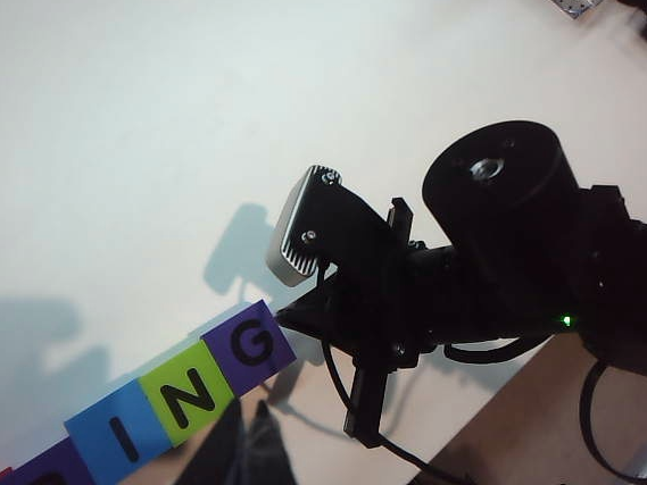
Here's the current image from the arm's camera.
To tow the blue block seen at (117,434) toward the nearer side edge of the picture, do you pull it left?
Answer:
yes
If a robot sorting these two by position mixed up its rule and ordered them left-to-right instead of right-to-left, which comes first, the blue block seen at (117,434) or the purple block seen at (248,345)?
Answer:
the blue block
